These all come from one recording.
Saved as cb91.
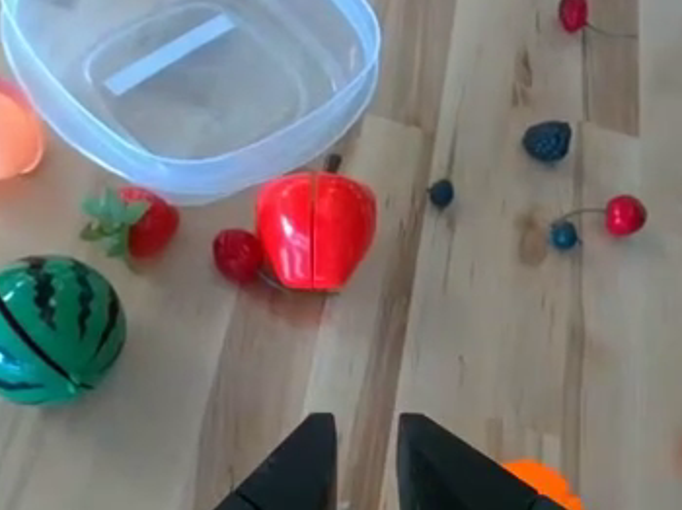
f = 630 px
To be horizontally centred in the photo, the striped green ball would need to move right.
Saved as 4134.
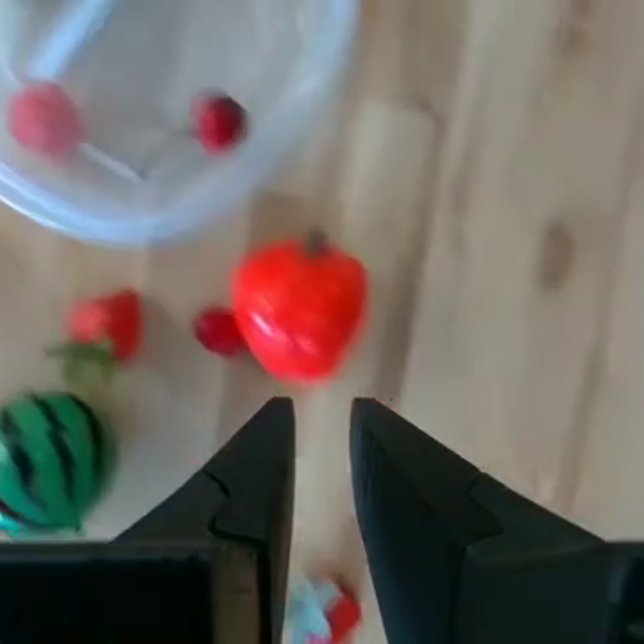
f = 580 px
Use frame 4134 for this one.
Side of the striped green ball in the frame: left.
